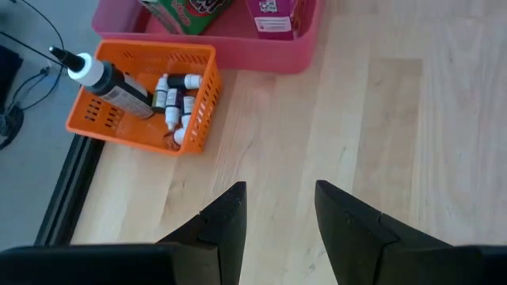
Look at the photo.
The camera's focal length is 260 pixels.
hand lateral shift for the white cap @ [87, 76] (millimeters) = 163 to the left
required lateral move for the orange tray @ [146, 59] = left
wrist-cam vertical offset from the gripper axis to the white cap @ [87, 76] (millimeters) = 35 up
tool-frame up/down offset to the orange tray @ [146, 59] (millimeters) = 47 up
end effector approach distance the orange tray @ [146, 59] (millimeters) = 216
